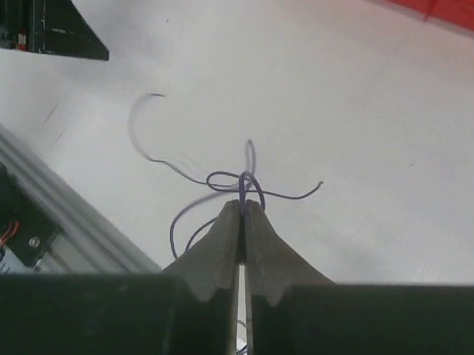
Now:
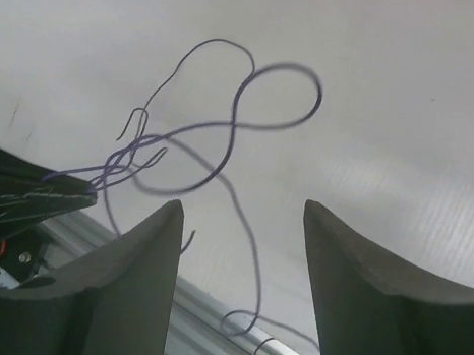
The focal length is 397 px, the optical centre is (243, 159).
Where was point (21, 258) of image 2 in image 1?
[31, 242]
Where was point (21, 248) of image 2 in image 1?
[33, 233]
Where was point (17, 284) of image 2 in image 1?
[21, 266]
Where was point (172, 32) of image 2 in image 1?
[207, 72]
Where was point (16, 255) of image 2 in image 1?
[27, 239]
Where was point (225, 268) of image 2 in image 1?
hidden
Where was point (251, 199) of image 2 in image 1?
hidden
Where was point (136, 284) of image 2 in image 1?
on the gripper
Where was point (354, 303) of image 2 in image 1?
on the gripper
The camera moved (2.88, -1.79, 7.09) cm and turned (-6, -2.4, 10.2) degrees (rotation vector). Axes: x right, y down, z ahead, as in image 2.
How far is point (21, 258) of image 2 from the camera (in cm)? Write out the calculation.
Same point in image 1: (31, 242)
Lens distortion: small
Corrected for the turn = (31, 242) rotated by (6, 2.4, -10.2) degrees = (69, 231)
Parallax in x = 69 - 21 = 48 px
Pixels from centre = 69 - 243 = -174 px
Depth = (focal length * move right - pixels from centre * move ahead) / parallax = (397 * 2.88 - (-174) * 7.09) / 48 = (1143.36 - (-1233.66)) / 48 = 2377.02 / 48 = 49.5 cm
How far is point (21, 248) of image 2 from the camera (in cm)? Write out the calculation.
Same point in image 1: (33, 233)
Lens distortion: small
Corrected for the turn = (33, 233) rotated by (6, 2.4, -10.2) degrees = (69, 223)
Parallax in x = 69 - 21 = 48 px
Pixels from centre = 69 - 243 = -174 px
Depth = (focal length * move right - pixels from centre * move ahead) / parallax = (397 * 2.88 - (-174) * 7.09) / 48 = (1143.36 - (-1233.66)) / 48 = 2377.02 / 48 = 49.5 cm
